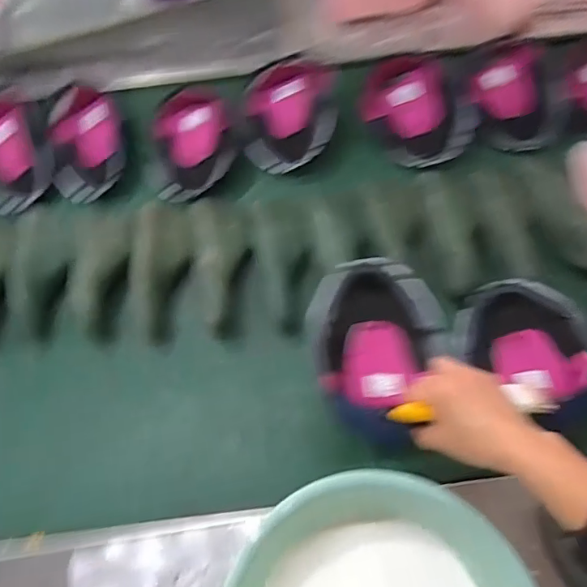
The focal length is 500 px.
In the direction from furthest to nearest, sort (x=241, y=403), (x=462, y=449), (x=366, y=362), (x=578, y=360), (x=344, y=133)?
(x=344, y=133), (x=241, y=403), (x=578, y=360), (x=366, y=362), (x=462, y=449)

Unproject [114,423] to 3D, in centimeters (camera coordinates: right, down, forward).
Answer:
(-24.8, 18.1, 69.3)

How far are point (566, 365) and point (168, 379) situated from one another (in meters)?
0.541

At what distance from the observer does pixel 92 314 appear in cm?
73.9

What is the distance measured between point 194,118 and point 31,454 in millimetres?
594

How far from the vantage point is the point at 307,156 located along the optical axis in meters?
0.841

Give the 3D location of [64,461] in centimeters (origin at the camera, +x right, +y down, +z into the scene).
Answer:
(-31.2, 22.9, 68.0)

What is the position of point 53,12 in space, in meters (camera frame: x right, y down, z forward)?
(-0.517, -0.604, 1.073)

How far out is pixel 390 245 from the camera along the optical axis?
76.2 cm

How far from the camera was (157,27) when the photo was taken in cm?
99.5

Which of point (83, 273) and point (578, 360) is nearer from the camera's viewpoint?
point (578, 360)

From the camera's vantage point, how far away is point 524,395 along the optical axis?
504mm

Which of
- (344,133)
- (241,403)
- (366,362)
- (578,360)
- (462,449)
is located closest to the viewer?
(462,449)

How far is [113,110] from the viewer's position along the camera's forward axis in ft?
2.890

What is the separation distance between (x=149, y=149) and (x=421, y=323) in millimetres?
563

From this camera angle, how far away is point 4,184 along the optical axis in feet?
2.838

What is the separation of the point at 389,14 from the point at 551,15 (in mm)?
310

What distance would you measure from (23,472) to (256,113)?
67.7cm

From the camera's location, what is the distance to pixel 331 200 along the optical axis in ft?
2.650

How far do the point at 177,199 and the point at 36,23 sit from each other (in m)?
0.589

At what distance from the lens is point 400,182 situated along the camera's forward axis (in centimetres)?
79.1

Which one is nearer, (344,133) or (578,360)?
(578,360)
